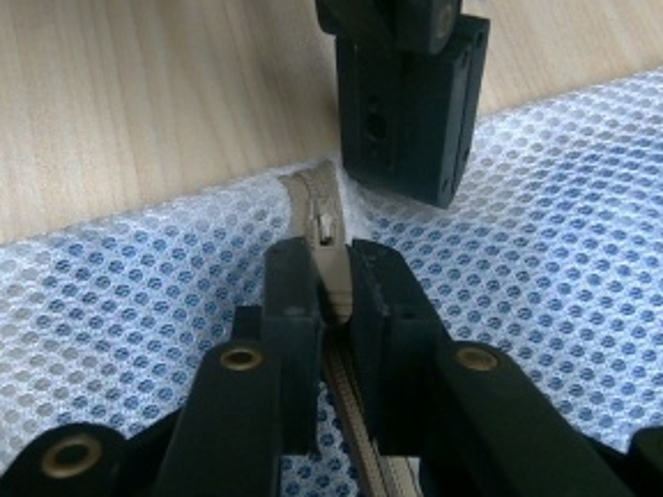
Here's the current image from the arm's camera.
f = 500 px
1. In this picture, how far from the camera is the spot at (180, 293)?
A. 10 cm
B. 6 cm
A
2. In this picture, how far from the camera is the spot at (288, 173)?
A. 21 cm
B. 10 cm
B
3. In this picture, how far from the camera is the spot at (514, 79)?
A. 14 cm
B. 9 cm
A
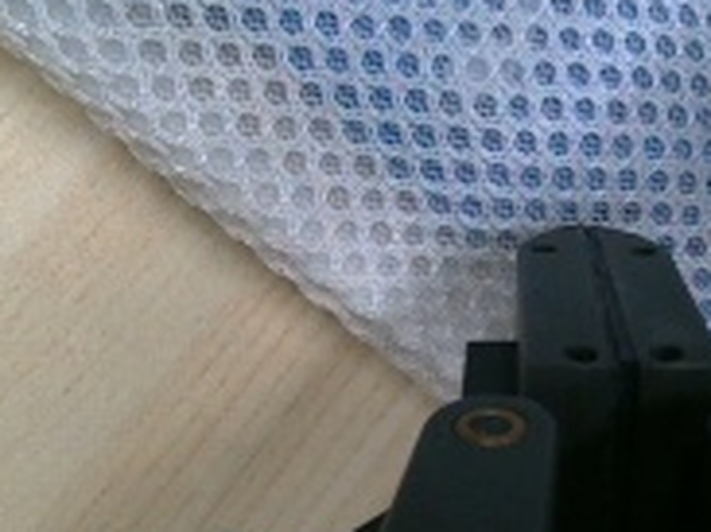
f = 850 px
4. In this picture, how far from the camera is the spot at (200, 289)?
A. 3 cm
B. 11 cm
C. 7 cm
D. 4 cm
B
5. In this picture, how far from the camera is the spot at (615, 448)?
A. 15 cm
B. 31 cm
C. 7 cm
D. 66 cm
C
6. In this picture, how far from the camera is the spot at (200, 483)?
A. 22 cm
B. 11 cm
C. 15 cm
B
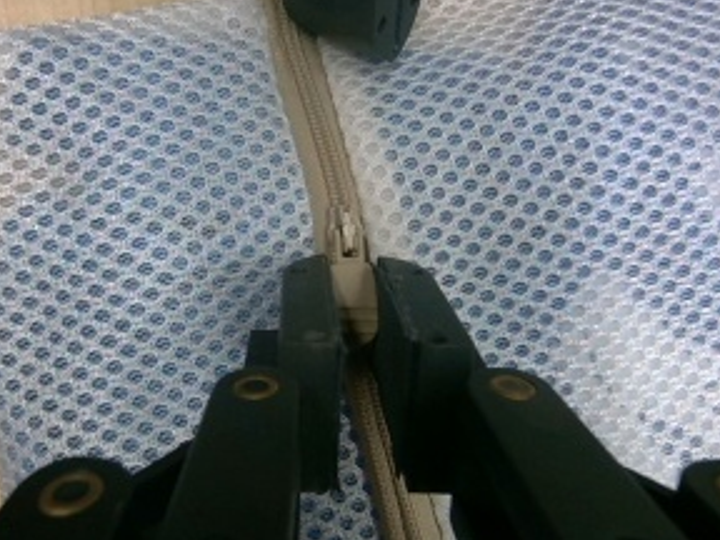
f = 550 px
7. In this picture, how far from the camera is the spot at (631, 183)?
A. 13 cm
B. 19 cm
A
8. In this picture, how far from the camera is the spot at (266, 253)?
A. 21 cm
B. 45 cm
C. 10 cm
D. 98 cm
C
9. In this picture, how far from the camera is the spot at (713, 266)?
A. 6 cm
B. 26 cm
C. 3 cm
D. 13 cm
D
